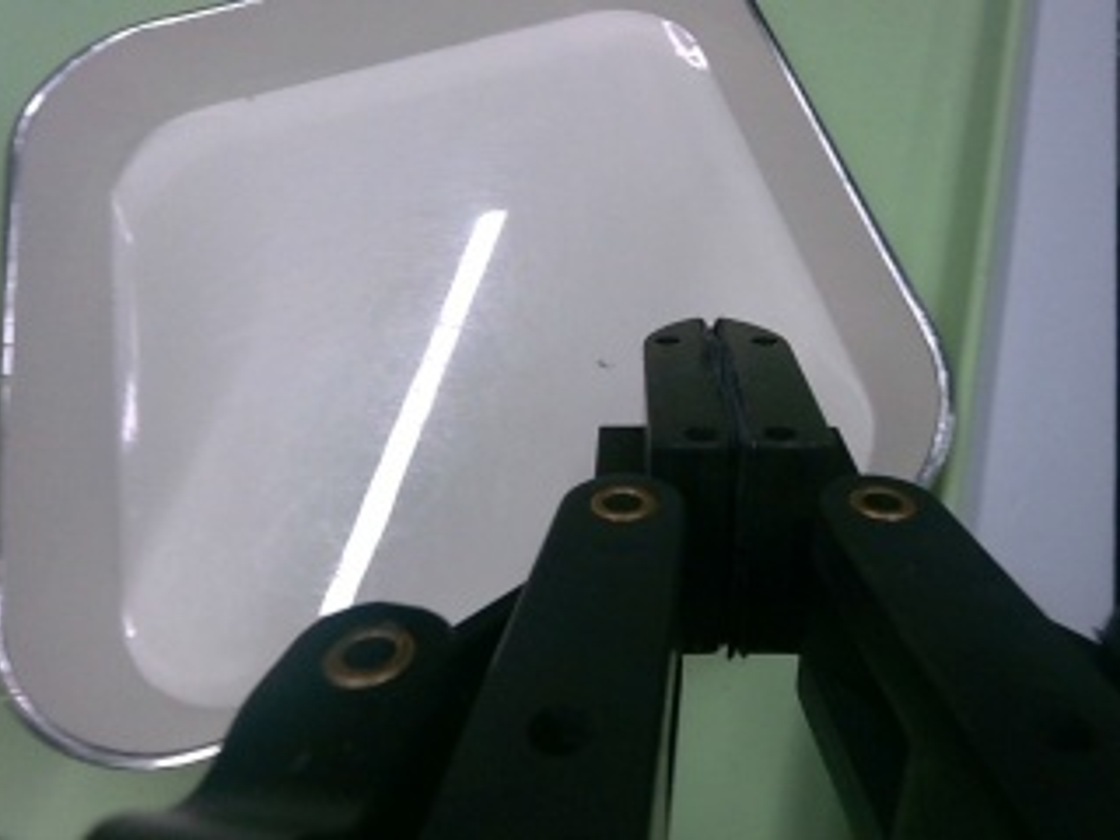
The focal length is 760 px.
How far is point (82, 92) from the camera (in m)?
0.179
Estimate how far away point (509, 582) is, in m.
0.131
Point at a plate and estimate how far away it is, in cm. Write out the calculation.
Position in the image: (355, 351)
Edges: (0, 457), (825, 135)
Size in the image = √((825 - 0)² + (457 - 135)²) = 886 px
True size ≈ 17.7 cm
Distance from the camera = focal length · true size / size in the image = 760 · 17.7 / 886 = 15.2 cm
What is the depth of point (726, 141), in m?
0.170
